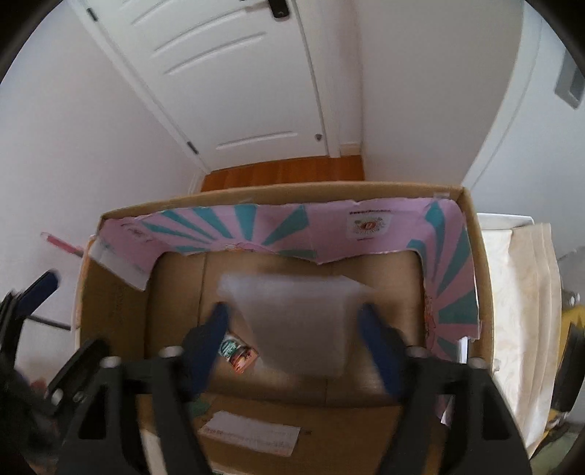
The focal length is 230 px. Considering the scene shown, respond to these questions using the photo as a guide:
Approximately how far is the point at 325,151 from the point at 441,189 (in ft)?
3.822

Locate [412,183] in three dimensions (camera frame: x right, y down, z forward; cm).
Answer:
(6.6, -3.6, 10.7)

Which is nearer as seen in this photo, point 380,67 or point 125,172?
point 380,67

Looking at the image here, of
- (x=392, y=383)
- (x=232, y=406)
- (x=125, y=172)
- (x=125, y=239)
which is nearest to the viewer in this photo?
(x=392, y=383)

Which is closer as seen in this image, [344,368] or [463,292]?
[463,292]

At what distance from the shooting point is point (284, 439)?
105 millimetres

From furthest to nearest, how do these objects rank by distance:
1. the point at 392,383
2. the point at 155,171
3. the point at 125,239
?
the point at 155,171 → the point at 125,239 → the point at 392,383

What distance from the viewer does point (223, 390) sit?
179mm

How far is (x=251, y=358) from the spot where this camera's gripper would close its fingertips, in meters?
0.093

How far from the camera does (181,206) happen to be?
147 millimetres

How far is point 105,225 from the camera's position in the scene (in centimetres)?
17.1

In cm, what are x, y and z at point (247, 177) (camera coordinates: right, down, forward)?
(-26.6, -42.5, 125.7)

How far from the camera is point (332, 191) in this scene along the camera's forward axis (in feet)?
0.389

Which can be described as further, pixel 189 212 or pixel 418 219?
pixel 189 212

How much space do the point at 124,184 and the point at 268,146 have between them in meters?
0.771

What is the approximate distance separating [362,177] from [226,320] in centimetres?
115.4

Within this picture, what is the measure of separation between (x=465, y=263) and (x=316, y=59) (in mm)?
911

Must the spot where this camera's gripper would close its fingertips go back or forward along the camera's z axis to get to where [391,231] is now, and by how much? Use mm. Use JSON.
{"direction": "forward", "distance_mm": 21}

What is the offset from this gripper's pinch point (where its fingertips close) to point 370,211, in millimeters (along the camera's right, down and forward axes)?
(46, -59, -1)

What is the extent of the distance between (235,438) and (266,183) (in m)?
1.217

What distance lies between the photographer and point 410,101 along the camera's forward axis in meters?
0.262

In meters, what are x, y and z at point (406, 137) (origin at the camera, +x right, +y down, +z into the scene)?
(0.206, -0.203, 0.334)

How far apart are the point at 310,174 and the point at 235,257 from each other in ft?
3.437

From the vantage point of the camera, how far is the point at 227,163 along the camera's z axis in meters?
1.280

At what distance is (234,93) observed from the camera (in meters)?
0.797

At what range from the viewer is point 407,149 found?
33.9 cm

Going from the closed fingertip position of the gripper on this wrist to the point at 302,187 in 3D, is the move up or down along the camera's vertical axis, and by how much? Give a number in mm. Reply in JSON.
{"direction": "up", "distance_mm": 71}
